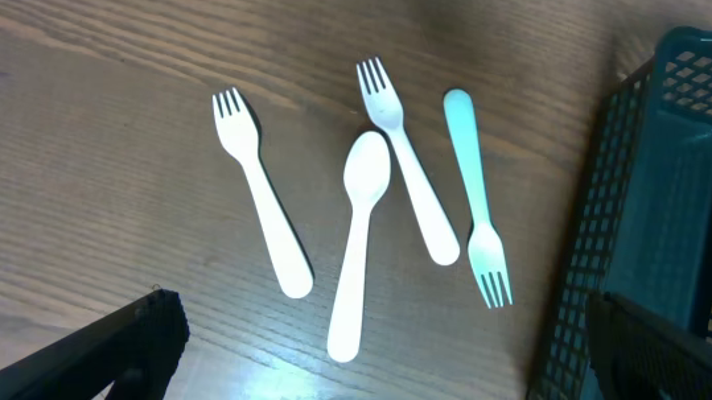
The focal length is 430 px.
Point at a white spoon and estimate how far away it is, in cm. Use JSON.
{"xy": [367, 163], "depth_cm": 31.1}
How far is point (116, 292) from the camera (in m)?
0.292
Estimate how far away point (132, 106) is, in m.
0.313
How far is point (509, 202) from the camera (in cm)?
32.2
